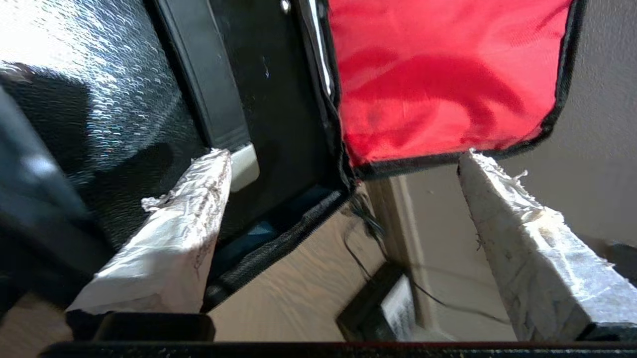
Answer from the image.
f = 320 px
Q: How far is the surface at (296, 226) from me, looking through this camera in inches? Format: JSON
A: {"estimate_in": 10.0}
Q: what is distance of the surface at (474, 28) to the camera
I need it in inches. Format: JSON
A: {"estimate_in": 9.4}
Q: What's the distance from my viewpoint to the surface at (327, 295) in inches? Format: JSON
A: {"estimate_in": 22.3}
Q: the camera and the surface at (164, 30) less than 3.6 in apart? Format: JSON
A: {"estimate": false}
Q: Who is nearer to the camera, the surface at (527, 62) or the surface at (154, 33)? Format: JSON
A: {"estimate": "surface at (154, 33)"}
